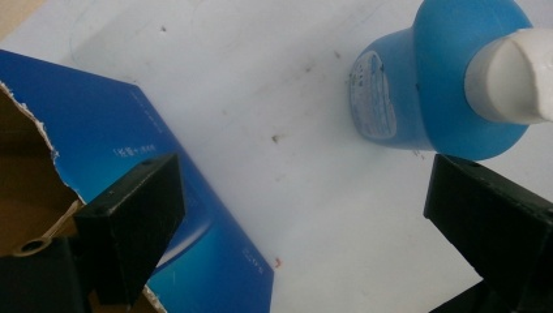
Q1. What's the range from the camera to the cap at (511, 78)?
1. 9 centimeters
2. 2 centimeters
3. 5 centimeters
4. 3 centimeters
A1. 1.

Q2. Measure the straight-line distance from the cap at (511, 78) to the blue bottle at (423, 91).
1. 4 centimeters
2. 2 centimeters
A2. 1.

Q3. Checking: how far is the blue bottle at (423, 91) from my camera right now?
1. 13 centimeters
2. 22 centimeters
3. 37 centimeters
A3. 1.

